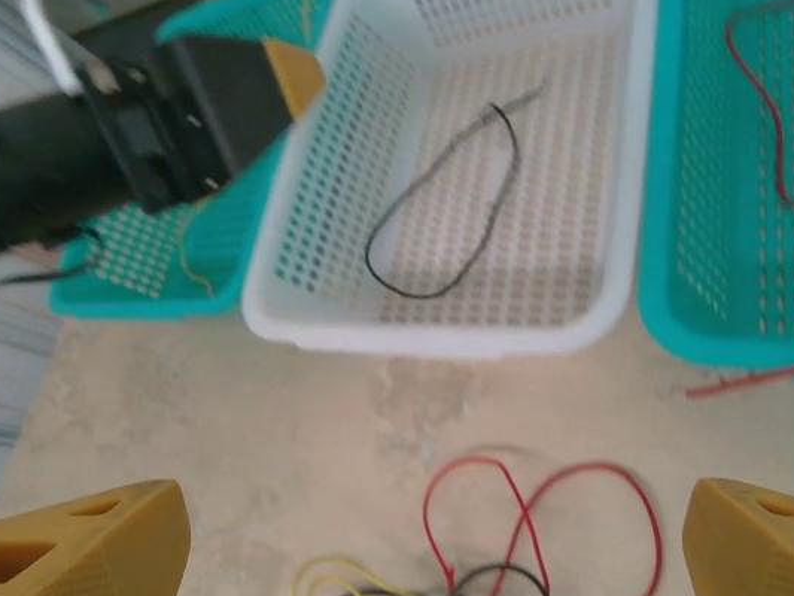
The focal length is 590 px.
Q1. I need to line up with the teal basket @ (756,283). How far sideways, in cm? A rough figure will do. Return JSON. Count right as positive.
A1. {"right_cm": 19}

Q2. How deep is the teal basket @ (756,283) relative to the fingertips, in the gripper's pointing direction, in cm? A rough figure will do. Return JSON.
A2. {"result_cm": 25}

